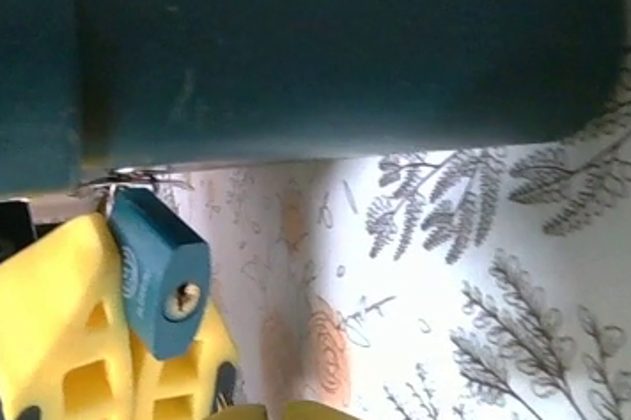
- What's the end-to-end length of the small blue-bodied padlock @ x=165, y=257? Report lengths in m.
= 0.033
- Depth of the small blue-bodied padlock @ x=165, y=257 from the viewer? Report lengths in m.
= 0.124
